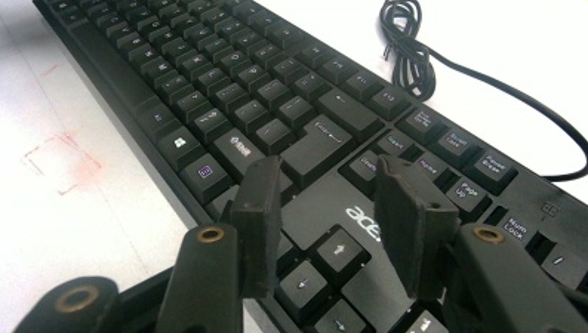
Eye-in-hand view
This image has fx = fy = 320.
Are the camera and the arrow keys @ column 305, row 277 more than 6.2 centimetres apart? yes
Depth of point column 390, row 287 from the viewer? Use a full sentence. Relative to the camera, point column 390, row 287 sits at a depth of 11.9 centimetres.
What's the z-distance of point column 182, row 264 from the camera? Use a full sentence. The camera is separated from point column 182, row 264 by 6.2 centimetres.
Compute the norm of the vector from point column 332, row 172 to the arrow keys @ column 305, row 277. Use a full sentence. distance from point column 332, row 172 to the arrow keys @ column 305, row 277 is roughly 5.0 centimetres
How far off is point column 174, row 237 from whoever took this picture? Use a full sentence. The image puts point column 174, row 237 at a depth of 15.2 centimetres.
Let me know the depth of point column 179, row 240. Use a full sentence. Seen from the camera, point column 179, row 240 lies at a depth of 15.0 centimetres.
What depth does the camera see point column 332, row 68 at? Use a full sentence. The camera sees point column 332, row 68 at a depth of 18.5 centimetres.
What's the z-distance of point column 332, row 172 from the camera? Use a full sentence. From the viewpoint of this photo, point column 332, row 172 is 14.9 centimetres away.
